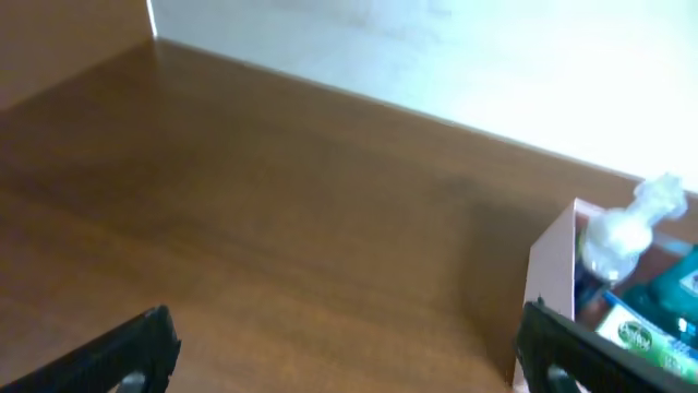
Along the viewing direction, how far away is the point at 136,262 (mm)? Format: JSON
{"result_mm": 355}
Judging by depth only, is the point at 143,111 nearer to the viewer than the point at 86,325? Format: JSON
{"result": false}
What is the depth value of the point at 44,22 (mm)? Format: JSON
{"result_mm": 507}
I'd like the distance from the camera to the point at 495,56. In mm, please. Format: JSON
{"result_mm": 558}
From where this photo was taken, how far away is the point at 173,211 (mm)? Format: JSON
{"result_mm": 408}
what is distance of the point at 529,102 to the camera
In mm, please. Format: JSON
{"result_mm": 590}
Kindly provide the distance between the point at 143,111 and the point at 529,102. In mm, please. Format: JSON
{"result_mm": 616}
